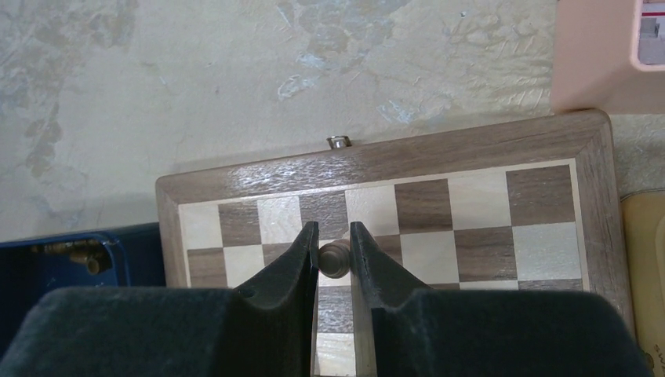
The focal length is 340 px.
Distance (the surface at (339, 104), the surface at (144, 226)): 174 millimeters
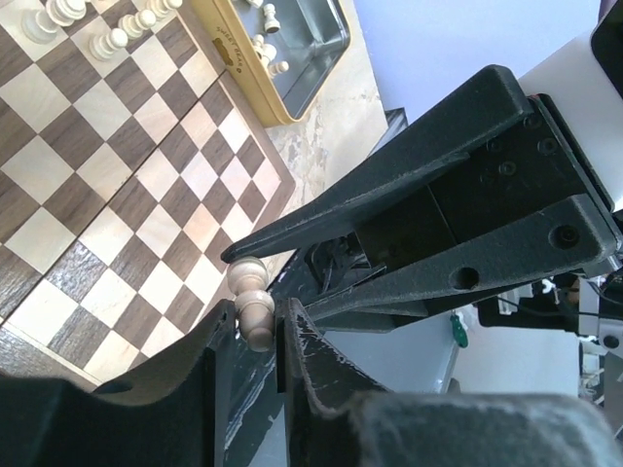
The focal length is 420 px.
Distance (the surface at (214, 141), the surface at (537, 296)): 1315 millimeters
